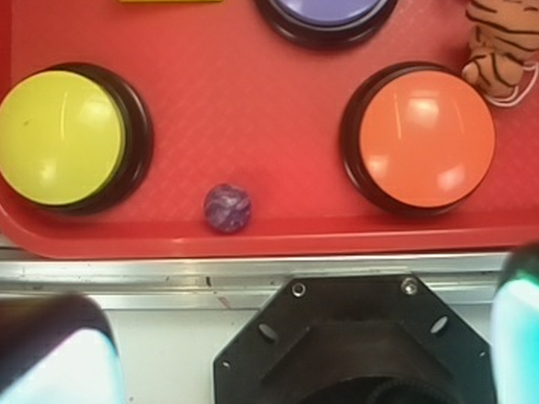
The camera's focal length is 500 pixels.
Input: Q: distance between the striped tiger at (507, 35) and the orange button at (426, 136)?
Output: 0.067 metres
Input: I want to know how far the pebbled red plastic tray at (49, 17) is from the camera.
Output: 0.286 metres
Input: Estimate how far from the lens the yellow button at (61, 135) is.
Output: 0.247 metres
